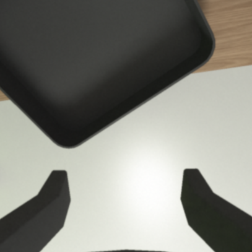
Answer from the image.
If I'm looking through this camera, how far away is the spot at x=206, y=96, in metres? 0.382 metres.
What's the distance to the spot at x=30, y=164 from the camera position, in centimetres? 43.5 centimetres.
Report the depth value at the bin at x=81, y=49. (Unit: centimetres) 34.1 centimetres.
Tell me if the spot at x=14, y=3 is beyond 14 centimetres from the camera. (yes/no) Yes.
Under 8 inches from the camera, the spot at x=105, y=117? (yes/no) No.
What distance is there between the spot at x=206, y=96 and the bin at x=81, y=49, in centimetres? 19.6 centimetres.
